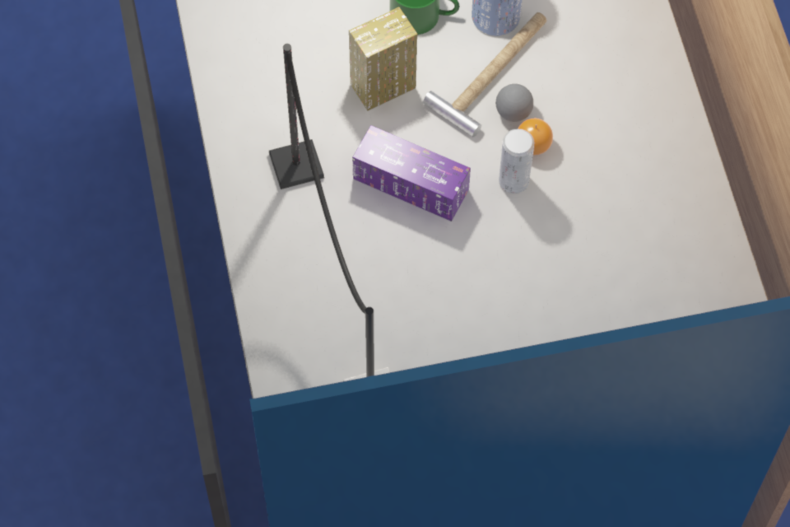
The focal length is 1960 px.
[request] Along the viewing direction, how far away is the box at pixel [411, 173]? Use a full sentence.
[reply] The box at pixel [411, 173] has a depth from the camera of 3.31 m.
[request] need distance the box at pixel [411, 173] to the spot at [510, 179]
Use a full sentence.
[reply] The estimated distance from the spot at [510, 179] to the box at pixel [411, 173] is 0.17 m.
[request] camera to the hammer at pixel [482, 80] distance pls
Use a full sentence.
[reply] The hammer at pixel [482, 80] is at a depth of 3.46 m.
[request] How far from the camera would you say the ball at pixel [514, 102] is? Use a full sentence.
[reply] In this image, the depth of the ball at pixel [514, 102] is roughly 3.39 m.
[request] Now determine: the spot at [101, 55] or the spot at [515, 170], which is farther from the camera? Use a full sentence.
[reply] Out of the spot at [101, 55] and the spot at [515, 170], the one further from the camera is the spot at [101, 55].
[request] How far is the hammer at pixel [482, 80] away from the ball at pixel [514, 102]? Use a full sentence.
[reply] Measured in 3D, the distance from the hammer at pixel [482, 80] to the ball at pixel [514, 102] is 0.09 m.
